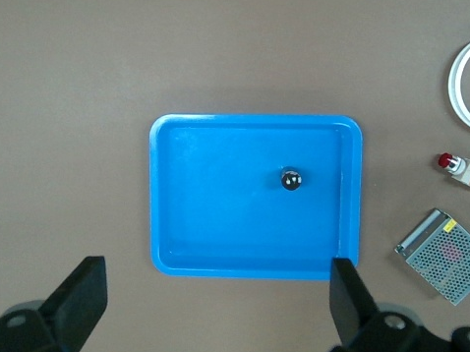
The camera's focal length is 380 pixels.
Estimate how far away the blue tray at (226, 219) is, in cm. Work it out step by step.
True size ~ 33.3 cm
Edges: (150, 197), (359, 197)
Size in pixels = 359 - 150 = 209 px
Depth = focal length * true size / size in pixels = 380 * 33.3 / 209 = 60.5 cm
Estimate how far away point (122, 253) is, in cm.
64.8
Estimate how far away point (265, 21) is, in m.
0.61
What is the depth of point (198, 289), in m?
0.65
